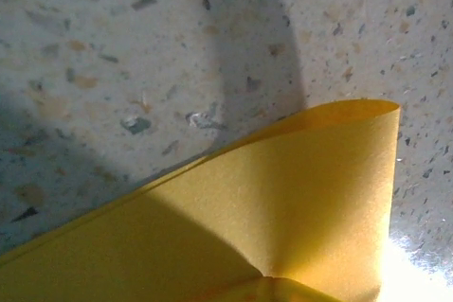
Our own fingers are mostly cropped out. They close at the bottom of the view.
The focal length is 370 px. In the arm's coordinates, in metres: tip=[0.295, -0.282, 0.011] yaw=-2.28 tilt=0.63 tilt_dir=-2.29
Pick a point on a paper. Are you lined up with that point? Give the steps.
Paper: pixel (290, 204)
Spot straight below the gripper: (268, 295)
Error right in the picture: about 0.004 m
Error up in the picture: about 0.027 m
Picture right, in the arm's axes = (cos(yaw), sin(yaw)) = (cos(-2.28), sin(-2.28)) = (-0.651, -0.759)
Picture up, in the arm's axes = (-sin(yaw), cos(yaw)) = (0.759, -0.651)
Move = error right * picture right + error up * picture up = 0.004 * (-0.651, -0.759) + 0.027 * (0.759, -0.651) = (0.018, -0.021) m
Target = tip + move = (0.295, -0.282) + (0.018, -0.021) = (0.313, -0.303) m
Length of the move = sqrt(0.018^2 + (-0.021)^2) = 0.028 m
Lined up (within 0.02 m)? 0.028 >= 0.02, so no
